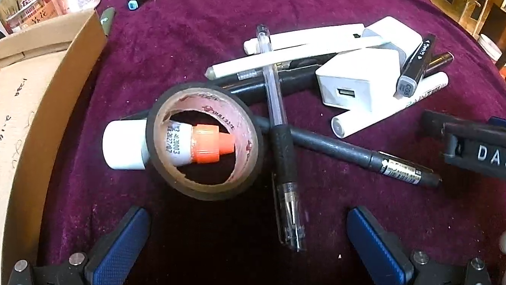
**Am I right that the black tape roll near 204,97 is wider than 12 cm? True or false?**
False.

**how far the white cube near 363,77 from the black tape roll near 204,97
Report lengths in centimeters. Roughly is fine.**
Approximately 9 cm.

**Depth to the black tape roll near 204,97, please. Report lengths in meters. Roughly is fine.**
Approximately 0.11 m.

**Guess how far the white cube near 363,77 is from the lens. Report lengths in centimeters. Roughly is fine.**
Approximately 12 cm.

